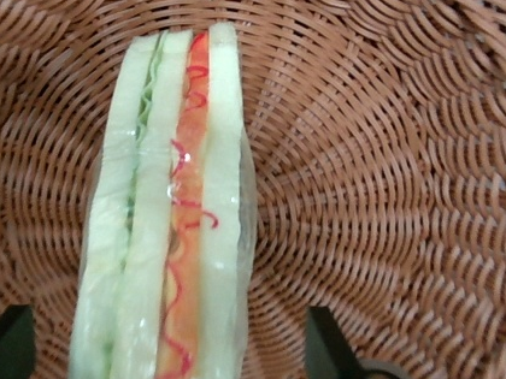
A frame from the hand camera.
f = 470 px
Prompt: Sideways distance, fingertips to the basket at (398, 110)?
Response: Right: 0.101 metres

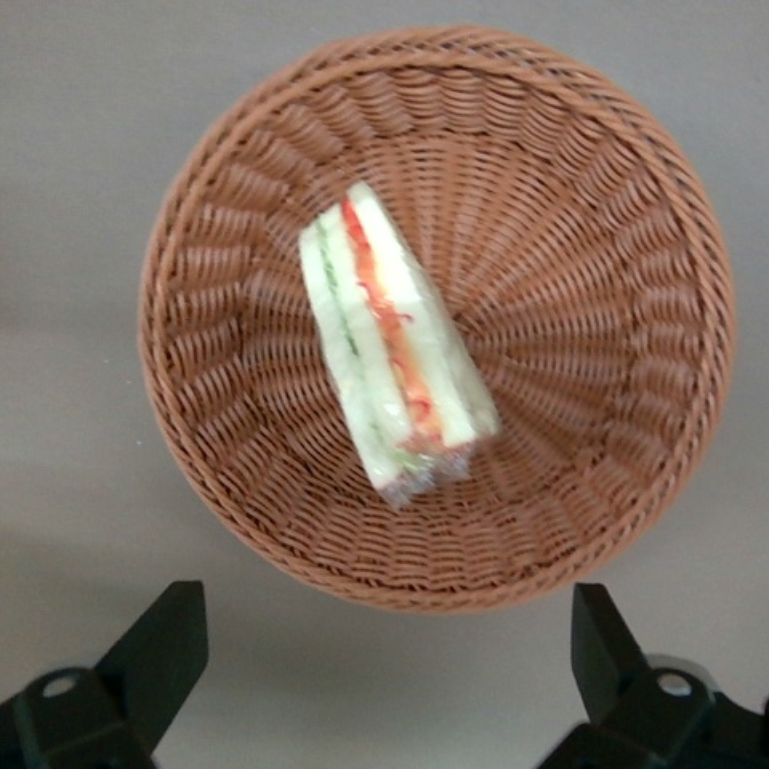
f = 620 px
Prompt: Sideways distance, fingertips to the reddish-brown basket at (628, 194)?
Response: Right: 0.104 metres

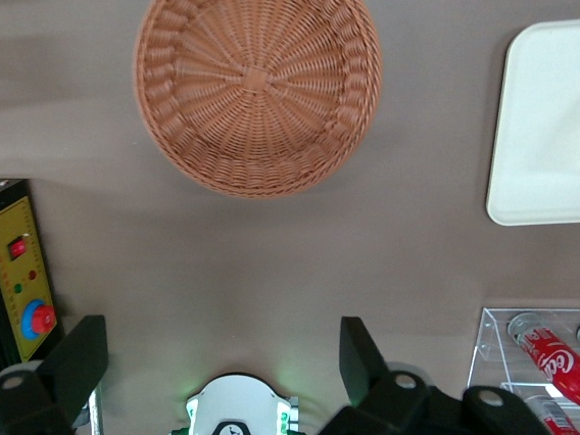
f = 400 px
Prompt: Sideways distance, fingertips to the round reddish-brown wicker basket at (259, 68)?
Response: Right: 0.019 metres

